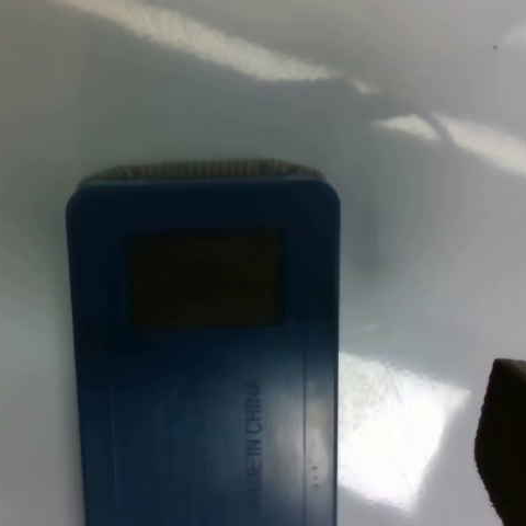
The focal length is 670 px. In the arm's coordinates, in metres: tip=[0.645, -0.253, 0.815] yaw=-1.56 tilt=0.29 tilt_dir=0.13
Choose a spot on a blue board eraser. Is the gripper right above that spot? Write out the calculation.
Blue board eraser: pixel (204, 263)
Where the gripper would land: (200, 400)
Offset right in the image ≈ 0.000 m
Offset up in the image ≈ 0.029 m
Image right, in the arm's axes = (cos(yaw), sin(yaw)) = (cos(-1.56), sin(-1.56)) = (0.011, -1.000)
Image up, in the arm's axes = (-sin(yaw), cos(yaw)) = (1.000, 0.011)
Move = offset right * image right + offset up * image up = 0.000 * (0.011, -1.000) + 0.029 * (1.000, 0.011) = (0.029, 0.000) m
Goal = tip + move = (0.645, -0.253) + (0.029, 0.000) = (0.674, -0.253) m
Distance to move = sqrt(0.029^2 + 0.000^2) = 0.029 m
Lined up (within 0.02 m)? 0.029 >= 0.02, so no
